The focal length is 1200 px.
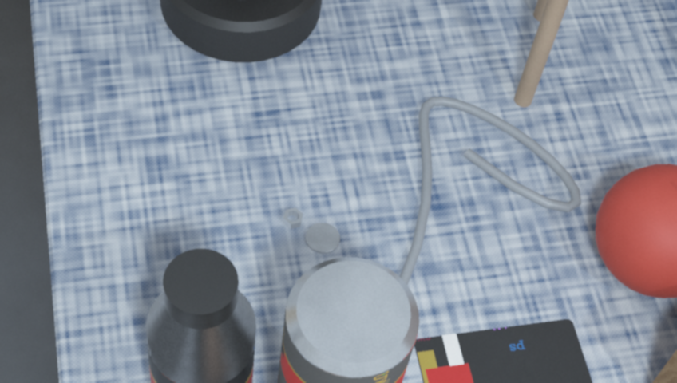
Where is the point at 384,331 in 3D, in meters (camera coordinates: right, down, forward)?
(0.018, 0.054, 0.465)

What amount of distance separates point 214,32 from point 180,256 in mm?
228

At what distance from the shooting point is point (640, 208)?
59.9cm

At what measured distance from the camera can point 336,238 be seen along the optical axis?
0.641 m

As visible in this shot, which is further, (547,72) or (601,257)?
(547,72)

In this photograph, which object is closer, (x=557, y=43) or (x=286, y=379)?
(x=286, y=379)

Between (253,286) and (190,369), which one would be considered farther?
(253,286)

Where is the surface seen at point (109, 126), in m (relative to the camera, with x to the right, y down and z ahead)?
(-0.128, -0.036, 0.670)

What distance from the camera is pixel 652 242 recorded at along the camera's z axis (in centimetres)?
59.4

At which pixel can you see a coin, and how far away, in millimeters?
[322, 238], 640 millimeters

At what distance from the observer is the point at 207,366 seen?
0.495 metres

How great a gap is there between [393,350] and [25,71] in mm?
1438

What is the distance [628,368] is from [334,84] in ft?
0.760

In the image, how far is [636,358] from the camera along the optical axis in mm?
620

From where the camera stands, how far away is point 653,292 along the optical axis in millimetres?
612

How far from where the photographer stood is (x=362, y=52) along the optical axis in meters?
0.716

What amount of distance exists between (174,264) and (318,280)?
0.191 ft

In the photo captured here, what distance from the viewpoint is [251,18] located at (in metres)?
0.677
